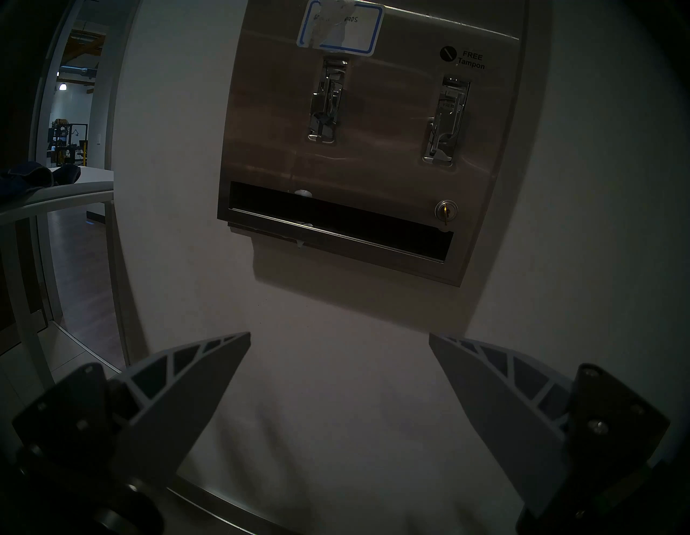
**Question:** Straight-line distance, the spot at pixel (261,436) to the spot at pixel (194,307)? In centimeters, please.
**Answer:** 30.9 cm

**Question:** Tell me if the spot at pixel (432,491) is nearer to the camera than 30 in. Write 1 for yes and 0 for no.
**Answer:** 1

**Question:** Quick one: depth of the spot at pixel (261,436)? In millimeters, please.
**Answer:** 516 mm

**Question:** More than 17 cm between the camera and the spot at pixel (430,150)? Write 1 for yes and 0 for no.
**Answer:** 1

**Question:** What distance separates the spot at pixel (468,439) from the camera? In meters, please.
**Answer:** 0.392 m

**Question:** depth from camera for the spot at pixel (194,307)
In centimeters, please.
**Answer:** 46.0 cm

